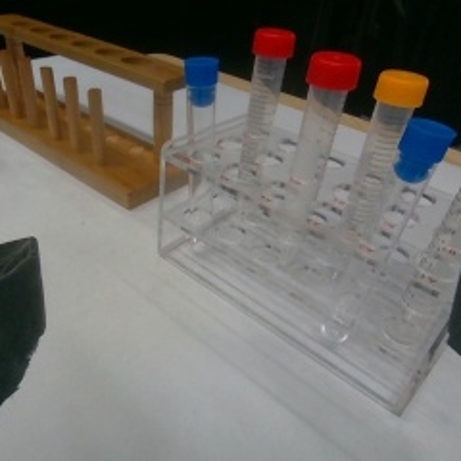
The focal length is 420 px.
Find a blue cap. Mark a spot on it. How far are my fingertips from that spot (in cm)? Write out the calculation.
Where the fingertips would meet: pixel (235, 254), depth ≈ 11.2 cm
Blue cap: pixel (429, 137), depth ≈ 14.0 cm
Forward = object depth - fingertip depth = 14.0 - 11.2 = 2.8 cm
Right of the fingertips ≈ 6.7 cm
Down from the fingertips ≈ -3.8 cm
Distance = sqrt(forward^2 + right^2 + down^2) = sqrt(2.8^2 + 6.7^2 + (-3.8)^2) = 8.2 cm
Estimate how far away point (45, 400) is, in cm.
17.5
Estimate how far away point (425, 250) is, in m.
0.168
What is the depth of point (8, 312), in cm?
7.1
